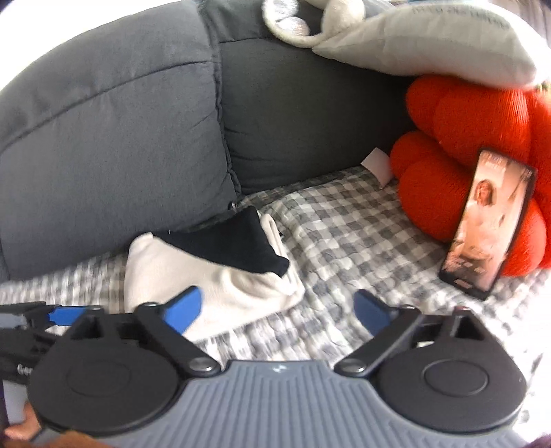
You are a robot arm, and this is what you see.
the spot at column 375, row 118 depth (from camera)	16.9 inches.
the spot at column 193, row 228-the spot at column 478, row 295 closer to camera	The spot at column 478, row 295.
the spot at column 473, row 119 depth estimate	8.1 inches.
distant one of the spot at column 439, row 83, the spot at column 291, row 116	The spot at column 291, row 116.
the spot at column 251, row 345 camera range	9.5 inches.
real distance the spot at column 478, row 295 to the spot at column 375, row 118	14.1 inches.
